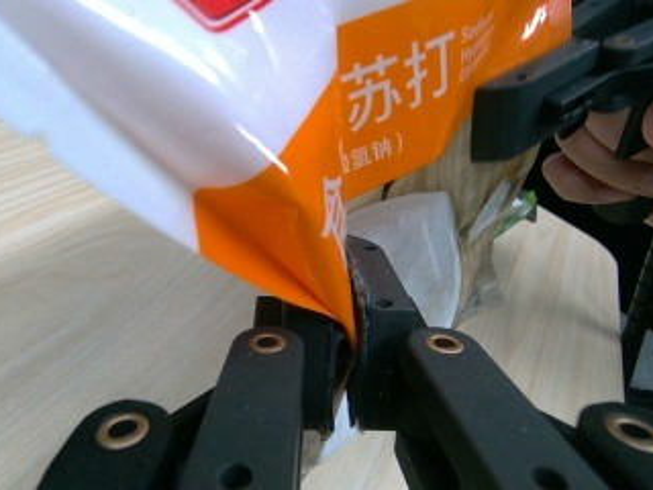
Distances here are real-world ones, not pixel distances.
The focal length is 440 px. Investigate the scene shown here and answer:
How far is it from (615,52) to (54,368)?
0.204 m

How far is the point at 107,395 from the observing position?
148 millimetres

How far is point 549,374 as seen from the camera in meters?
0.247

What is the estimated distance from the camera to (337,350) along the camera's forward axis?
0.083 m

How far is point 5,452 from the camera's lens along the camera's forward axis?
0.411ft

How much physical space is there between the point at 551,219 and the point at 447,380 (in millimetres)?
367

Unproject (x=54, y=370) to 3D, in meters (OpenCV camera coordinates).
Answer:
(-0.096, 0.044, 0.147)

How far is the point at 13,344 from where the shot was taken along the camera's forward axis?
147 millimetres

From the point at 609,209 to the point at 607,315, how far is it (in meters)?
0.126

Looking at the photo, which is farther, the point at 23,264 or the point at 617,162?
the point at 617,162

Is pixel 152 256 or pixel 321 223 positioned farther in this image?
pixel 152 256

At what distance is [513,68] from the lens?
125 mm

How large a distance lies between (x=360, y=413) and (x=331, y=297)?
0.024 metres

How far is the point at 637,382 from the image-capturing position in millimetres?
1338

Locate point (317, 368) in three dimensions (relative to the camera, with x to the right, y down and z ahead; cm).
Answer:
(-0.2, 2.2, 8.0)

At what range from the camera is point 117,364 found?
15.7 cm
